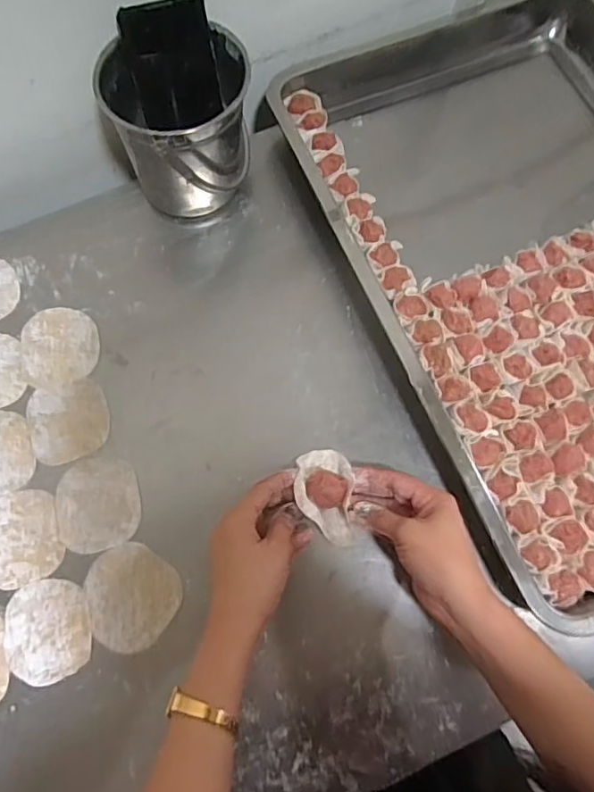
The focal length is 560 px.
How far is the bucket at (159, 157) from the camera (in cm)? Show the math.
Endpoints: (209, 23), (208, 217)
True span ≈ 18.9 cm
Span in pixels = √((209 − 208)² + (217 − 23)²) = 194 px
Depth = focal length × true span ÷ span in pixels = 560 × 18.9 ÷ 194 = 54.6 cm
